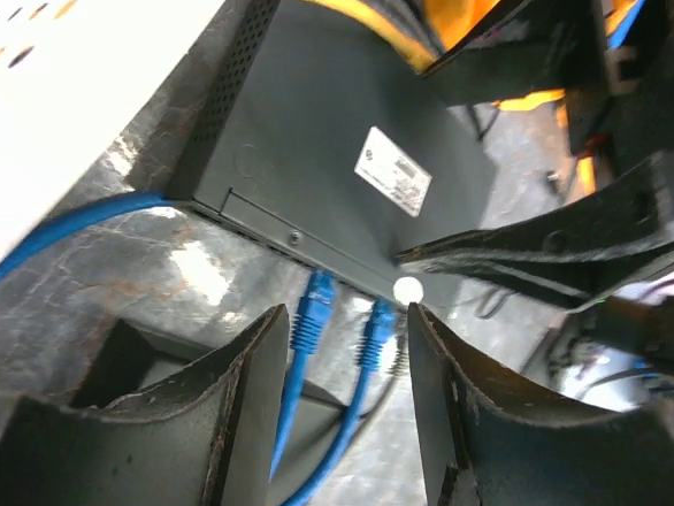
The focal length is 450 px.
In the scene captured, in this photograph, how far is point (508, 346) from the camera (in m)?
0.402

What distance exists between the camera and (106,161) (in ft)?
0.503

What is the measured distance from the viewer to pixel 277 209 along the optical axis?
166 mm

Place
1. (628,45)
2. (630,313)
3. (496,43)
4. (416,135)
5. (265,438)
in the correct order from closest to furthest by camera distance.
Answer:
(265,438) → (628,45) → (496,43) → (416,135) → (630,313)

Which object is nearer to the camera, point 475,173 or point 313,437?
point 313,437

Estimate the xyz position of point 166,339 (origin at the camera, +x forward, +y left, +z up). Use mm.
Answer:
(174, 66, -33)

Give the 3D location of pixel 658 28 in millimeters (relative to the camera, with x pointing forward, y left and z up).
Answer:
(153, -112, 79)

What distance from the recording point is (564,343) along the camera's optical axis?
46.6cm

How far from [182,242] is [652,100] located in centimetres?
16.8

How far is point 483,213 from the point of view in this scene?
0.831 ft

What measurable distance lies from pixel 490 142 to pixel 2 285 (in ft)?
0.931

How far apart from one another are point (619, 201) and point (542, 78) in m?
0.114

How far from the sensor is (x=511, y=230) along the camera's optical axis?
0.523 ft

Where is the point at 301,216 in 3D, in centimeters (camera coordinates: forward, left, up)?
(17.4, 1.3, 1.4)

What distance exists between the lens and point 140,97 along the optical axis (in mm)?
78

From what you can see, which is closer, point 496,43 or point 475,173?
point 496,43

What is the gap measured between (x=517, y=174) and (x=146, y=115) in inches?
10.98

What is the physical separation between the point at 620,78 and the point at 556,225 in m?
0.069

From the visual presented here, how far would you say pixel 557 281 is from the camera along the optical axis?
0.174m

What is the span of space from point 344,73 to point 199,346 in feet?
0.413

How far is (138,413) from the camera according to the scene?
0.216 feet

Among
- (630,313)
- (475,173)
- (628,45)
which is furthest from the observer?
(630,313)
